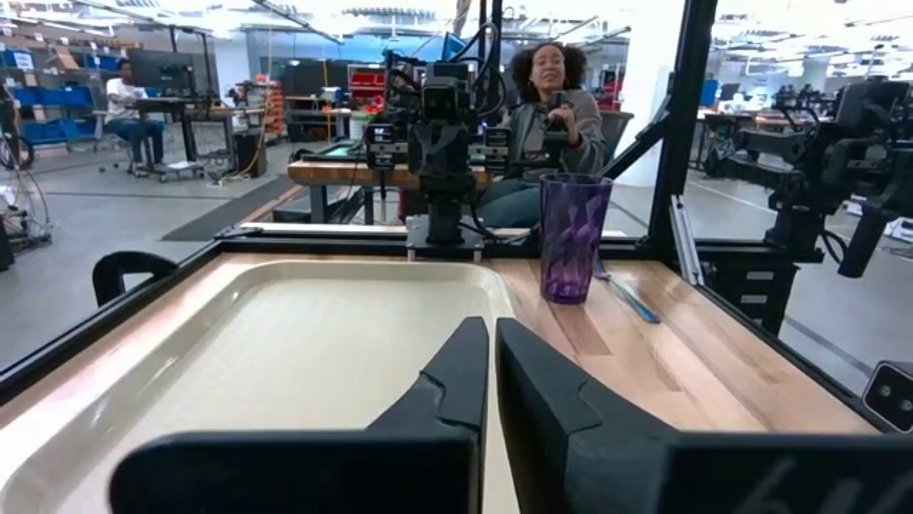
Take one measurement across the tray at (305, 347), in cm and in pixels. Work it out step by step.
Physical size ~ 44.7 cm
Opposite edges: (64, 427), (503, 282)
Size in the image = sqrt((503 - 64)**2 + (427 - 282)**2) = 462 px
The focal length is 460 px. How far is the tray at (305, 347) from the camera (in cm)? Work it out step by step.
Depth = focal length * physical size / size in the image = 460 * 44.7 / 462 = 44.5 cm
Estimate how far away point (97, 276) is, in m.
0.579
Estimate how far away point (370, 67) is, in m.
5.075
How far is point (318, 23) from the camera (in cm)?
499.0
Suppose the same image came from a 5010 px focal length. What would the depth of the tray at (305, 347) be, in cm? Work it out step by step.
Depth = focal length * physical size / size in the image = 5010 * 44.7 / 462 = 484.7 cm
